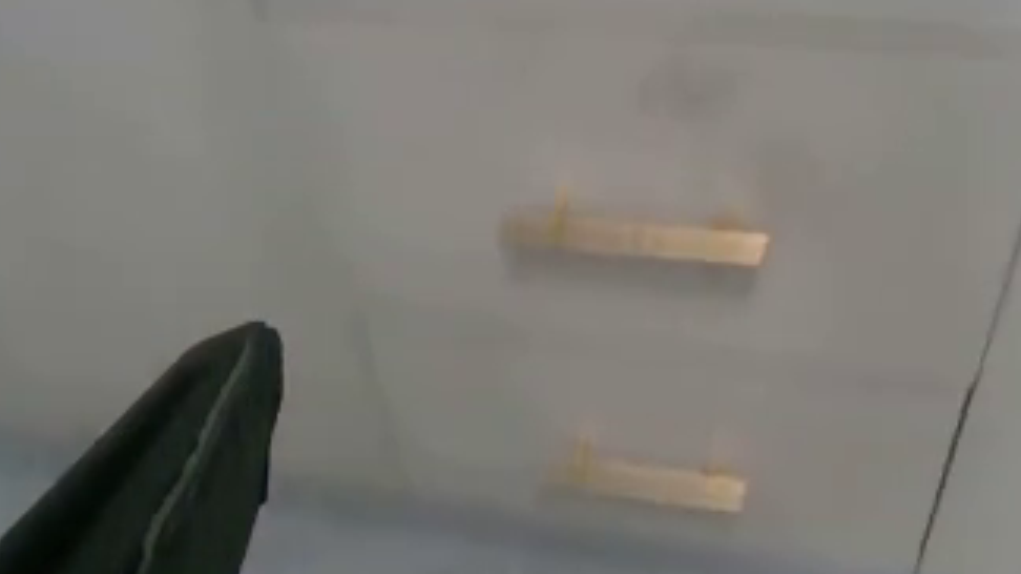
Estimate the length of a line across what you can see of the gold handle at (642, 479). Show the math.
Actual span: about 12.6 cm
Edges: (568, 463), (743, 502)
Span in the image = sqrt((743 - 568)^2 + (502 - 463)^2) = 179 px
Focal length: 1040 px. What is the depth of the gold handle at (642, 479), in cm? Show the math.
Distance = focal length * actual span / span in the image = 1040 * 12.6 / 179 = 73.2 cm
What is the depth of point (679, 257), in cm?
56.6
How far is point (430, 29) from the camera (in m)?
0.512
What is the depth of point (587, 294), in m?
0.616
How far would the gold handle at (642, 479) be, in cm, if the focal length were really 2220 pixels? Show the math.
Distance = focal length * actual span / span in the image = 2220 * 12.6 / 179 = 156.3 cm
